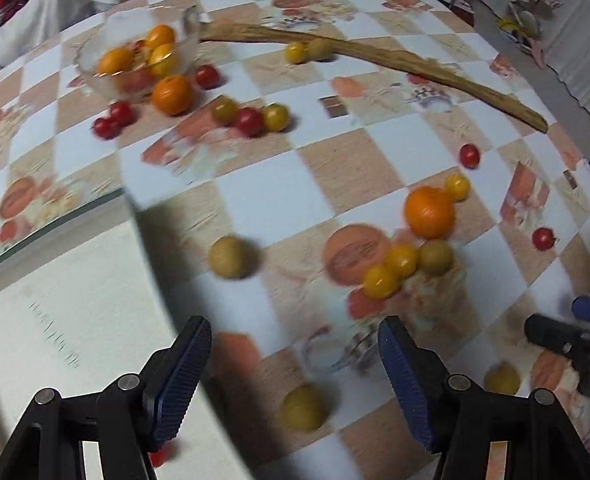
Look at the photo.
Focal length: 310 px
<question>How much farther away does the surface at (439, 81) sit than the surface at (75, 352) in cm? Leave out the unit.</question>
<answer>12.3</answer>
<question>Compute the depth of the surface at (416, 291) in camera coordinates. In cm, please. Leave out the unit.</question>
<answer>20.2</answer>
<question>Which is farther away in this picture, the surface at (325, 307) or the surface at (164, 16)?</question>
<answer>surface at (164, 16)</answer>
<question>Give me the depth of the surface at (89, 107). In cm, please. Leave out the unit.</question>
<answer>23.6</answer>
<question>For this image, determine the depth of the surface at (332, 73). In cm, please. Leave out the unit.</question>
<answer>27.2</answer>
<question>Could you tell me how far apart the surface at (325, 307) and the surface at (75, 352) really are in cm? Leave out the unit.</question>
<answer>17.3</answer>
